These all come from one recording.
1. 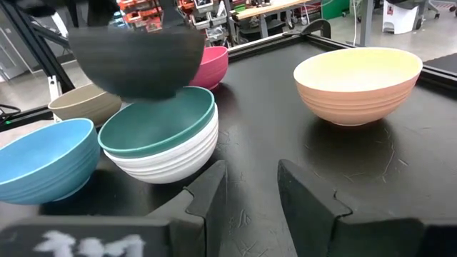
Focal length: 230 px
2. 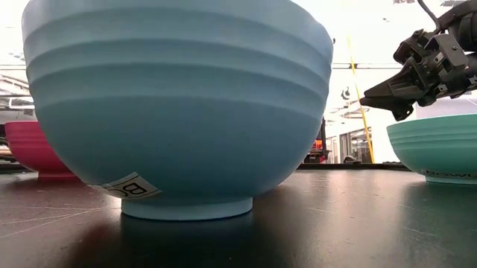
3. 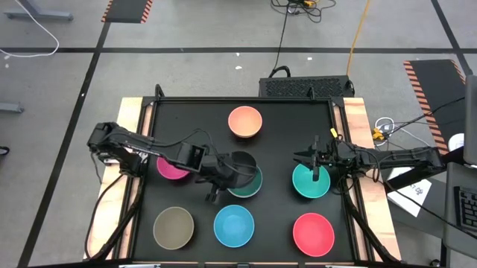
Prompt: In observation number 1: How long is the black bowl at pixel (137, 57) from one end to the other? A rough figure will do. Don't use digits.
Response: one hundred fifteen millimetres

